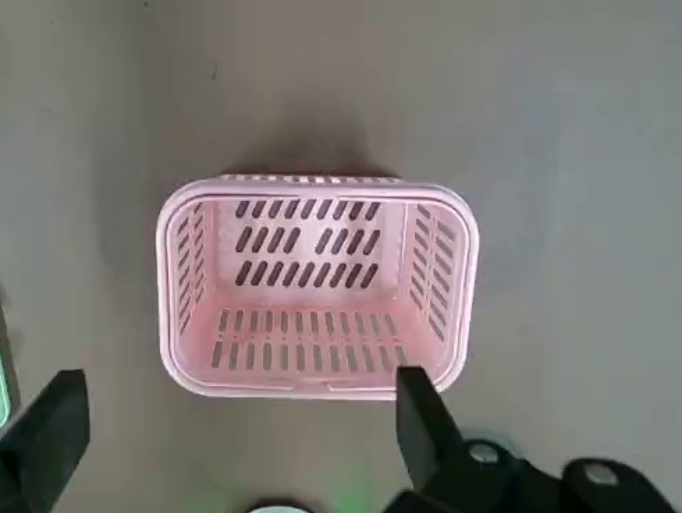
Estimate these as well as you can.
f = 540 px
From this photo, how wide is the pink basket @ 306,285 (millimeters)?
275 millimeters
